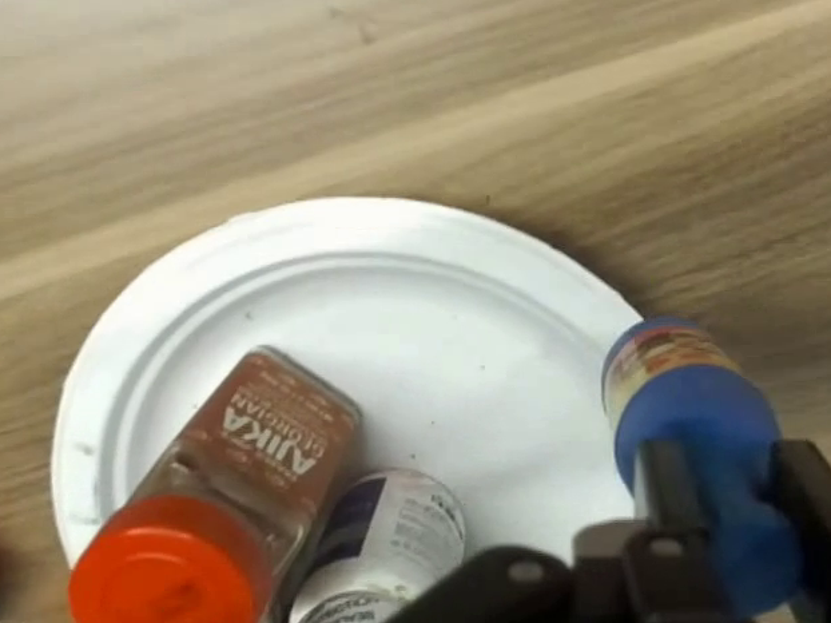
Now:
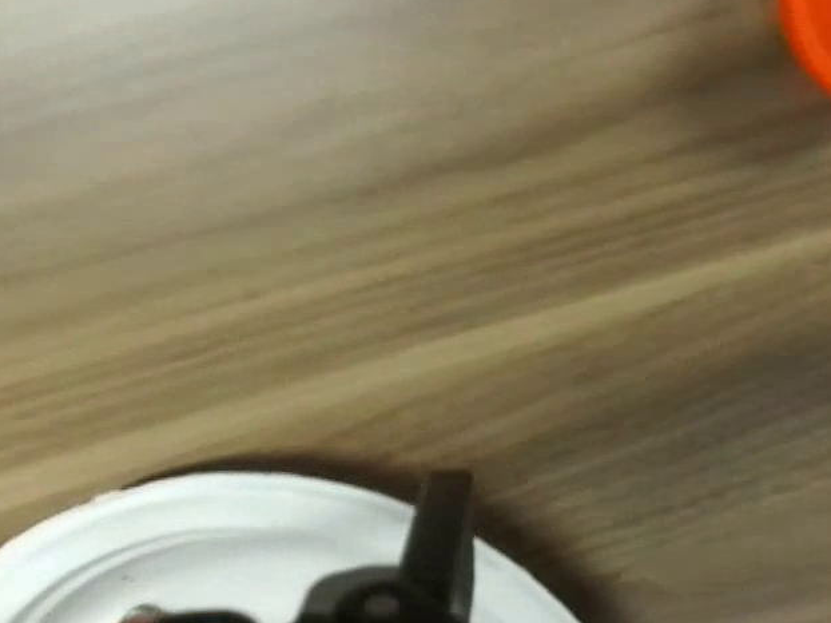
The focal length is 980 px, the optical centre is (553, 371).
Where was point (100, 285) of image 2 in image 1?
[238, 28]
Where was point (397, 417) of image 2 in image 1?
[499, 160]
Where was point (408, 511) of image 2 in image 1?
[518, 236]
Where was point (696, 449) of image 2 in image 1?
[772, 193]
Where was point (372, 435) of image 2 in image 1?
[475, 178]
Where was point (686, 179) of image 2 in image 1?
out of view
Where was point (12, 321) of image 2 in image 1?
[158, 64]
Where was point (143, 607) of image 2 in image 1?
[264, 347]
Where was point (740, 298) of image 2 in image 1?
[815, 41]
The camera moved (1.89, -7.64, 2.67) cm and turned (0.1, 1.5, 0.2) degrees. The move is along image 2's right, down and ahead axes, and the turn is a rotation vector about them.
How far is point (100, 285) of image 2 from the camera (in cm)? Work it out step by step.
In image 1: (238, 28)
Lens distortion: small
Without the rotation = (238, 28) rotated by (-0.1, -1.5, -0.2) degrees = (208, 28)
Parallax in y = 28 - 285 = -257 px
Pixels from centre = 28 - 371 = -343 px
Depth = (focal length × move down - pixels from centre × move ahead) / parallax = (980 × (-7.64) - (-343) × 2.67) / (-257) = (-7487.2 - (-915.81)) / (-257) = -6571.39 / (-257) = 25.6 cm
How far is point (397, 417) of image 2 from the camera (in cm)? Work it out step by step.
In image 1: (499, 160)
Lens distortion: small
Without the rotation = (499, 160) rotated by (-0.1, -1.5, -0.2) degrees = (473, 162)
Parallax in y = 162 - 417 = -255 px
Pixels from centre = 162 - 371 = -209 px
Depth = (focal length × move down - pixels from centre × move ahead) / parallax = (980 × (-7.64) - (-209) × 2.67) / (-255) = (-7487.2 - (-558.03)) / (-255) = -6929.17 / (-255) = 27.2 cm
